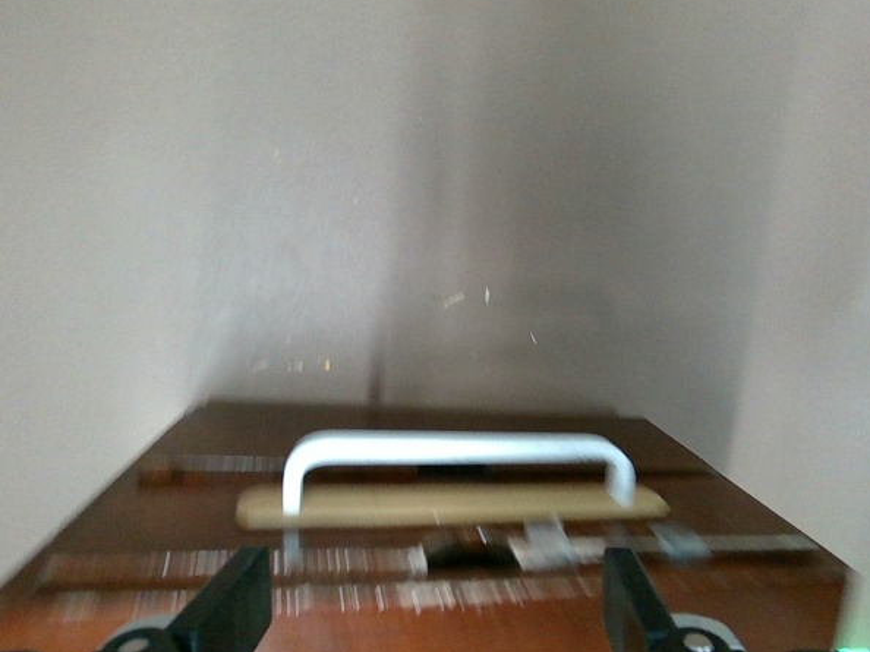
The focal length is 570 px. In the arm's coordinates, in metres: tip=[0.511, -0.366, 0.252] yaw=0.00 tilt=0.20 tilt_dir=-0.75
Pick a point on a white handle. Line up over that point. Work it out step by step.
White handle: at (359, 447)
Where the gripper would land: (418, 439)
Error right in the picture: about -0.026 m
Error up in the picture: about -0.001 m
Picture right, in the arm's axes = (cos(yaw), sin(yaw)) = (cos(0.00), sin(0.00)) = (1.000, 0.000)
Picture up, in the arm's axes = (-sin(yaw), cos(yaw)) = (0.000, 1.000)
Move = error right * picture right + error up * picture up = -0.026 * (1.000, 0.000) + (-0.001) * (0.000, 1.000) = (-0.026, -0.001) m
Goal = tip + move = (0.511, -0.366) + (-0.026, -0.001) = (0.485, -0.367) m
Length of the move = sqrt((-0.026)^2 + (-0.001)^2) = 0.026 m
Lined up already (within 0.02 m)? 0.026 >= 0.02, so no
